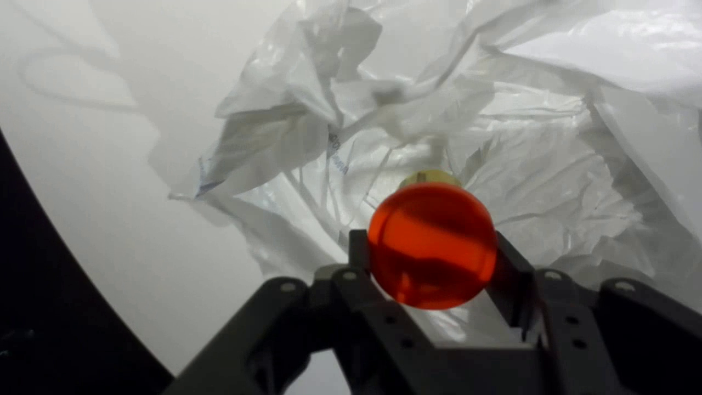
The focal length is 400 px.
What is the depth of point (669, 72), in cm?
19.7
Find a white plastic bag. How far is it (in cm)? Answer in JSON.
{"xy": [391, 88], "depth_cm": 22.9}
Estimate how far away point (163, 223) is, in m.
0.370
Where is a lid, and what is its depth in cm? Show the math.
Position in the image: (432, 236)
Edge pixels: (369, 245), (496, 245)
Size in pixels = 496 - 369 = 127 px
Real size ≈ 4.6 cm
Depth = focal length * real size / size in pixels = 400 * 4.6 / 127 = 14.5 cm
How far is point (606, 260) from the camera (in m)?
0.245
